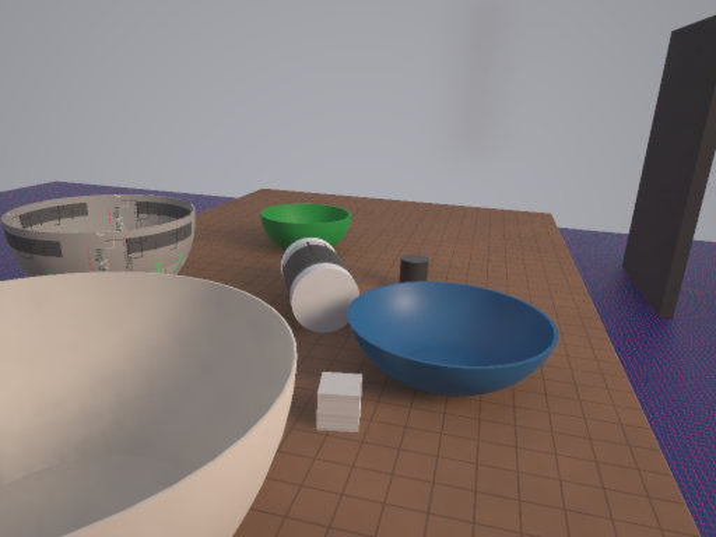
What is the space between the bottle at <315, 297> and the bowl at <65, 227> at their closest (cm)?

Approx. 9.0 centimetres.

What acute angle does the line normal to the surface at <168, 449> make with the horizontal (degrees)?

Approx. 35°.

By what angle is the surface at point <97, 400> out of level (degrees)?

Approx. 59°.

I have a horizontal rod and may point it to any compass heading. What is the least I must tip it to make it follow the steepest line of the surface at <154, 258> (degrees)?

Approx. 76°.

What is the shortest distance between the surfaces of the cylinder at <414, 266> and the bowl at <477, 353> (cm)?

Approx. 8.5 centimetres.

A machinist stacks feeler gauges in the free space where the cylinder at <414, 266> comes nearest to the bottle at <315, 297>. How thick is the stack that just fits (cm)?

Approx. 6.9 centimetres.

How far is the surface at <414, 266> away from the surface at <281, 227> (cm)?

Approx. 18.3 centimetres.

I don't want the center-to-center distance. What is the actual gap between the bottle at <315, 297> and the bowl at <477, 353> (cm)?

Approx. 1.8 centimetres.

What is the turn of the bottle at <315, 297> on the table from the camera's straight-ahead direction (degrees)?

Approx. 14°.

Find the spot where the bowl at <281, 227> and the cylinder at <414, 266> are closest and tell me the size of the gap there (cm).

Approx. 11.4 centimetres.

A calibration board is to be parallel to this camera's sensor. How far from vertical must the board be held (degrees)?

Approx. 19°.

